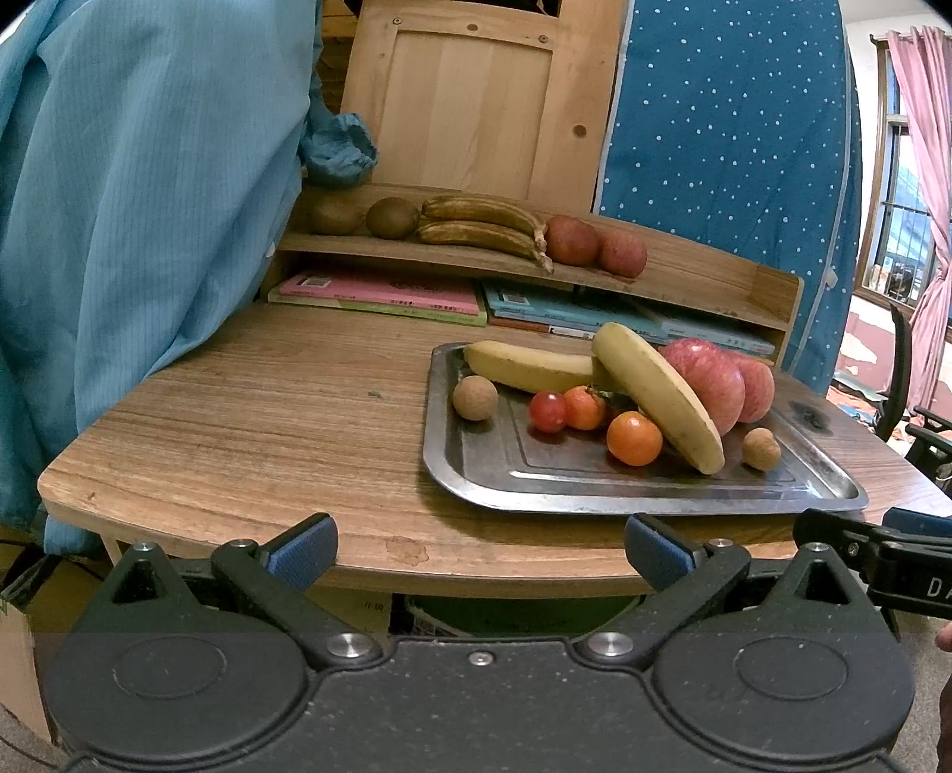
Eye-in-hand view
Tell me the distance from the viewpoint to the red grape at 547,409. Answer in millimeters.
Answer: It's 257 millimeters away.
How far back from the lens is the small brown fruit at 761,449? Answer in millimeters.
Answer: 251 millimeters from the camera.
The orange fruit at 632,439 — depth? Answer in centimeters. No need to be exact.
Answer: 24 centimeters, roughly.
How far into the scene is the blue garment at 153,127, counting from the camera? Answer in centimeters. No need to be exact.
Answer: The blue garment at 153,127 sits about 19 centimeters away.
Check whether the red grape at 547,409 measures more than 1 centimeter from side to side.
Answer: yes
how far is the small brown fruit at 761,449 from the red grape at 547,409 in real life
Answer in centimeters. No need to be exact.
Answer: They're about 15 centimeters apart.
